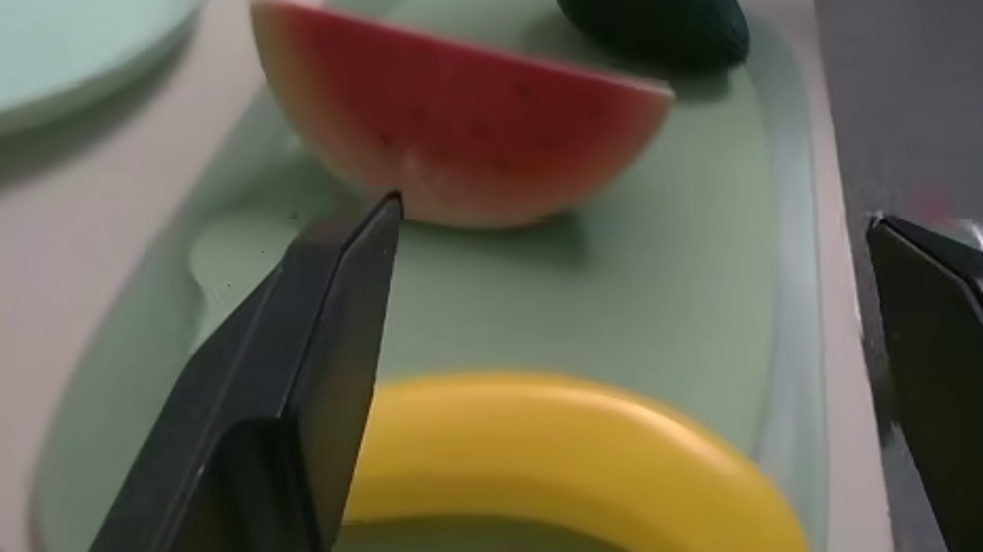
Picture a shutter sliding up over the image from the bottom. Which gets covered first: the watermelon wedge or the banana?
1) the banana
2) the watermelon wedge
1) the banana

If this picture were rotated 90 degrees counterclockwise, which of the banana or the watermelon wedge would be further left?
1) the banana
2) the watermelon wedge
2) the watermelon wedge

